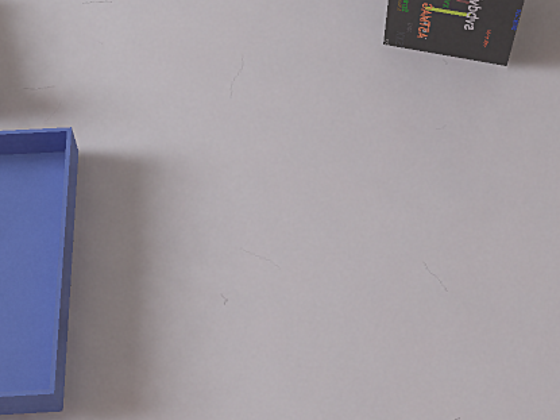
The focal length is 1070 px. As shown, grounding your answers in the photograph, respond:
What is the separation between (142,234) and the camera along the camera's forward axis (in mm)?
520

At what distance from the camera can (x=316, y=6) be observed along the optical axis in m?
0.594

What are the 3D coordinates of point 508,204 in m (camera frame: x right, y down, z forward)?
(0.113, -0.003, 0.527)

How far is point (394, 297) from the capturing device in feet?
1.645

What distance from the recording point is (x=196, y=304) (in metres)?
0.501

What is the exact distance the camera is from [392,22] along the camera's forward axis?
56.2cm

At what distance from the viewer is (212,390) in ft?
1.571

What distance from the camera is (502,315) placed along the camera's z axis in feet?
1.629

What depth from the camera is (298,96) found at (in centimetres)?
56.2

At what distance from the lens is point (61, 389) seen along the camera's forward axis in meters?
0.473
